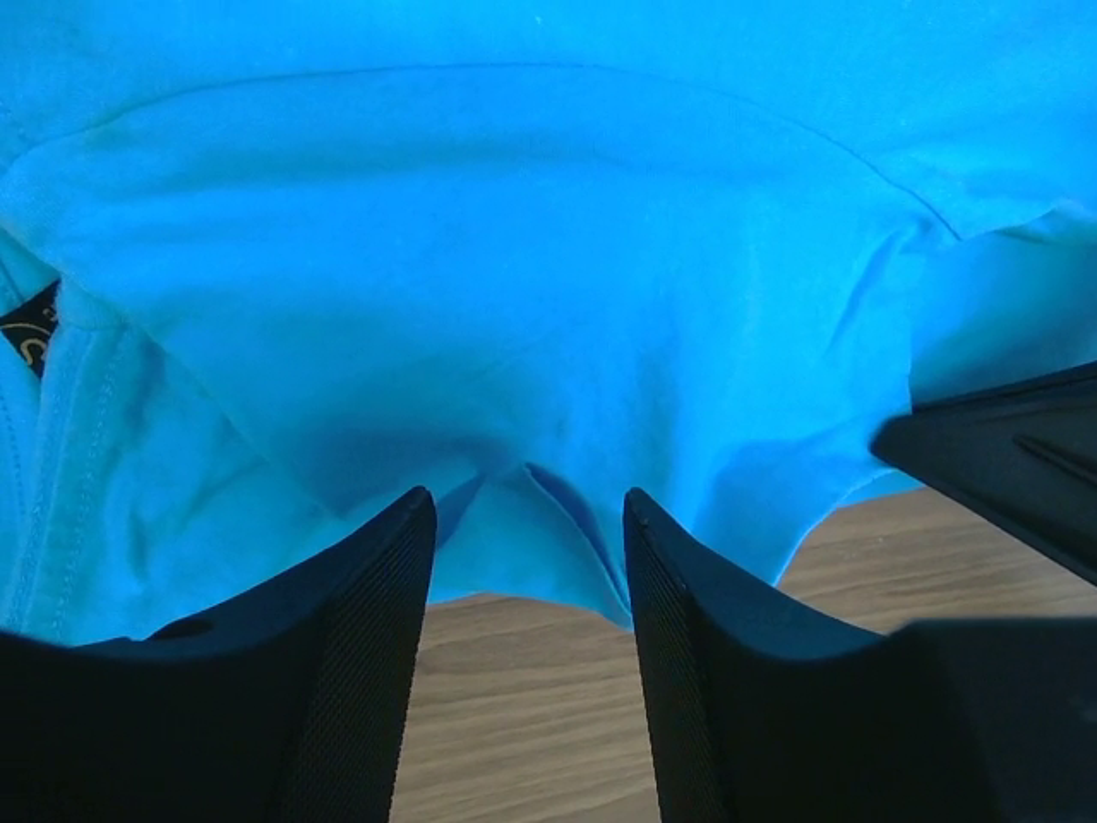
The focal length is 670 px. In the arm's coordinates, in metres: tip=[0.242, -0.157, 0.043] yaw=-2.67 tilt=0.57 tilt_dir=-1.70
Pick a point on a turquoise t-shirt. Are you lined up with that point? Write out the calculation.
Turquoise t-shirt: at (527, 258)
Spot straight below the gripper: (495, 458)
Error right in the image ≈ 0.008 m
Error up in the image ≈ 0.050 m
Image right, in the arm's axes = (cos(yaw), sin(yaw)) = (cos(-2.67), sin(-2.67)) = (-0.891, -0.454)
Image up, in the arm's axes = (-sin(yaw), cos(yaw)) = (0.454, -0.891)
Move = error right * image right + error up * image up = 0.008 * (-0.891, -0.454) + 0.050 * (0.454, -0.891) = (0.016, -0.048) m
Goal = tip + move = (0.242, -0.157) + (0.016, -0.048) = (0.258, -0.205) m
Length of the move = sqrt(0.016^2 + (-0.048)^2) = 0.051 m
Lined up (within 0.02 m)? 0.051 >= 0.02, so no
